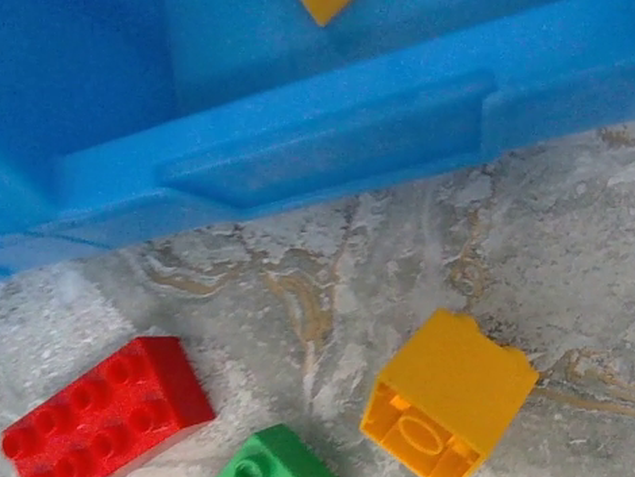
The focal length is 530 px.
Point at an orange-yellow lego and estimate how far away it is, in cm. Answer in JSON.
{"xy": [450, 392], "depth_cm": 12.6}
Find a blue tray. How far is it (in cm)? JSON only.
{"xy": [111, 122], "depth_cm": 14.9}
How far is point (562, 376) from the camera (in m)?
0.143
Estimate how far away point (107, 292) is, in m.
0.186
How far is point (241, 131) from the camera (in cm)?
11.2
